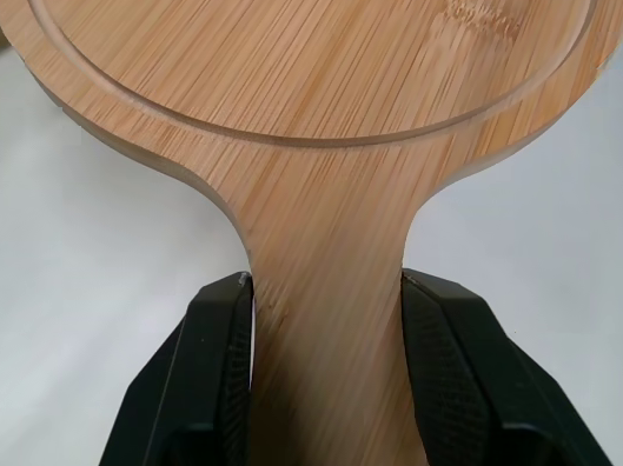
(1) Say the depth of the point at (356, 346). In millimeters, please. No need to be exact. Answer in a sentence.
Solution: That's 92 mm.
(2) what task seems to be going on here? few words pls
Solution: gripping a wooden board's handle
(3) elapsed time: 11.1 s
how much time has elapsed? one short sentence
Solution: The elapsed time is 11.1 s.
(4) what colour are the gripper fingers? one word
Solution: Black
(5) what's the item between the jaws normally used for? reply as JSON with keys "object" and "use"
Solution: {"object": "round wooden board with handle", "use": "serving or cutting food"}
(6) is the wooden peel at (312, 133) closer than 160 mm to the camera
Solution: Yes
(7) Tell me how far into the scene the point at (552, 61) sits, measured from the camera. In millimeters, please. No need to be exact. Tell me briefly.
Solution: Maybe 124 mm.
